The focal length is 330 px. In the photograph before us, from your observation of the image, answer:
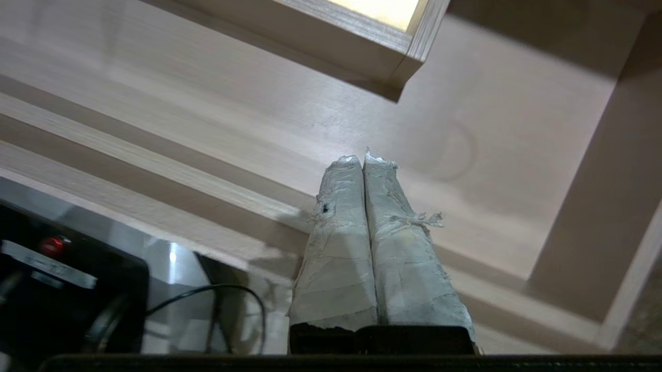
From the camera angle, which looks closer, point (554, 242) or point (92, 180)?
point (92, 180)

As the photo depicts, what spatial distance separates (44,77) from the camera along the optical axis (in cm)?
41.1

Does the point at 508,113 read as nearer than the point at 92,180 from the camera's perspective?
No

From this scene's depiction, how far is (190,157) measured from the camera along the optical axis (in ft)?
1.243

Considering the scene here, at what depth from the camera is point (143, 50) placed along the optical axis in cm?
40.7

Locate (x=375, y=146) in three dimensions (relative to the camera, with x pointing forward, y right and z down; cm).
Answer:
(41.2, 5.4, -5.1)

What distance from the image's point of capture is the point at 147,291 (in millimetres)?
436

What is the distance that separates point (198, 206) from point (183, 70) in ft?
0.745

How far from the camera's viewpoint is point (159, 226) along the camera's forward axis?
0.722 ft

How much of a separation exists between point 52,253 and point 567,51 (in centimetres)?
70.9

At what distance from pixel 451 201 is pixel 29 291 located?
0.569 m

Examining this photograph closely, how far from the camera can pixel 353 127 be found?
0.411m

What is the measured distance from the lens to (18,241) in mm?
435

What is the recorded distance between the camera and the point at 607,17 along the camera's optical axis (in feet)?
1.319

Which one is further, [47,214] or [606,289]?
[47,214]

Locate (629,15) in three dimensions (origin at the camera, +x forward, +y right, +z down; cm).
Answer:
(40.1, 36.5, -21.1)

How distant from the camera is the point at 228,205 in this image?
28.5 centimetres

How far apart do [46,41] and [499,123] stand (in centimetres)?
57.1

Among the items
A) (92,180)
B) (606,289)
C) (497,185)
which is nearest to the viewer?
(92,180)

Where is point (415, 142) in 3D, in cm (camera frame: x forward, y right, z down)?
(41.2, 10.4, -5.6)

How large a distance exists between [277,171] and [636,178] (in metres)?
0.387

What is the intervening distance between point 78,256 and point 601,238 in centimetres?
62.6

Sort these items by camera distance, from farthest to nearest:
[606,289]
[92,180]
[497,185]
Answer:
[497,185]
[606,289]
[92,180]
